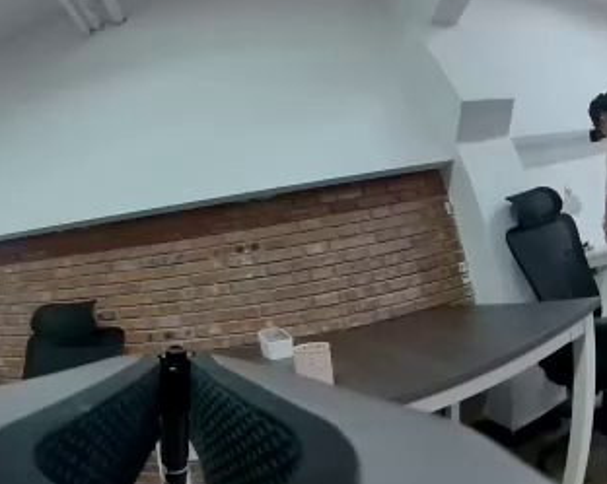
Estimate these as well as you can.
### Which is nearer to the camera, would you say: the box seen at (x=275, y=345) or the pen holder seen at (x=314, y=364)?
the pen holder

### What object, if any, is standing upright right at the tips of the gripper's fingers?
A slim black upright object

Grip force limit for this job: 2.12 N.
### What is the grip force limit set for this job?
2.12 N

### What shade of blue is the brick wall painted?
It isn't blue; the bricks are reddish-brown

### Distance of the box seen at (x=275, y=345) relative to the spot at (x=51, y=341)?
39.5 in

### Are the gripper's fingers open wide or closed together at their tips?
Closed together, or nearly so

